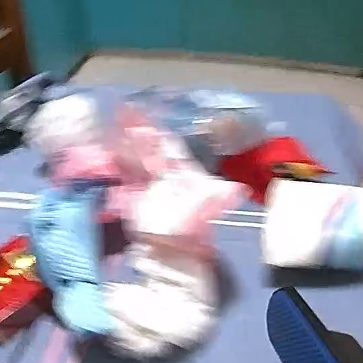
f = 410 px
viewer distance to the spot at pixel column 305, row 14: 59.5 inches
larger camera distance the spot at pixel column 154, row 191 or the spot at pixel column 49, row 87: The spot at pixel column 49, row 87
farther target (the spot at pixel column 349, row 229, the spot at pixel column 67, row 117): The spot at pixel column 67, row 117
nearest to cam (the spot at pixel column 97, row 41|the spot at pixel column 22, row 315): The spot at pixel column 22, row 315
